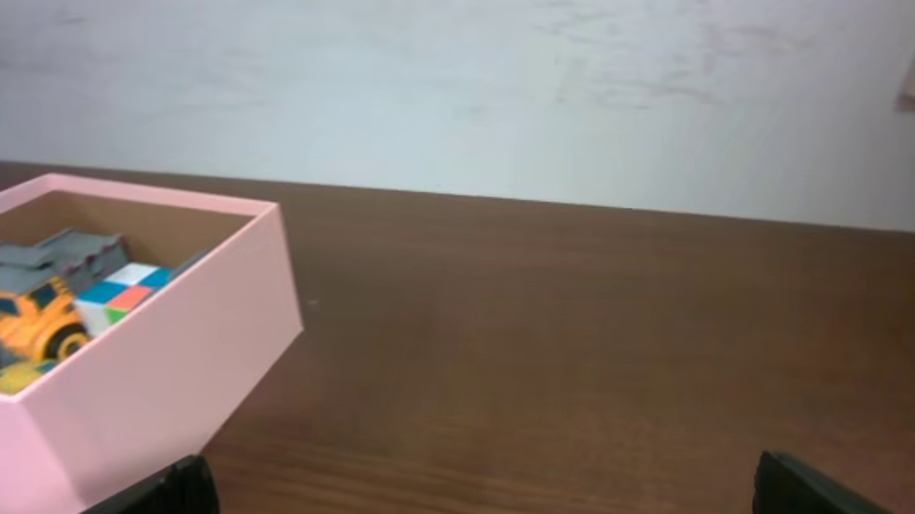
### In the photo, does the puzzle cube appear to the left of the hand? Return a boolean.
true

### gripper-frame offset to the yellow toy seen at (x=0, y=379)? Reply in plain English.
Measured from the fingertips in the gripper's frame, the yellow toy seen at (x=0, y=379) lies 22.8 cm to the left, 7.3 cm down and 13.8 cm forward.

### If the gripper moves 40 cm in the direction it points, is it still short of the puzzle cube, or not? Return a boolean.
false

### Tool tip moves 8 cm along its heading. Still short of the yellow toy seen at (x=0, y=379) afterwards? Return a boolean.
true

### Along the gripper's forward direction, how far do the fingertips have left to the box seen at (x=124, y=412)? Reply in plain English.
Ignoring sideways offset, the box is ahead of the fingertips along the approach axis by 12.5 cm.

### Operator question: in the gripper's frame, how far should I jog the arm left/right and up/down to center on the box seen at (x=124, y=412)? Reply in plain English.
The in-plane displacement from the gripper axis to the box seen at (x=124, y=412) amounts to 16.2 cm to the left and 8.1 cm down.

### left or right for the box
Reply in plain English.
The box lies to the gripper's left.

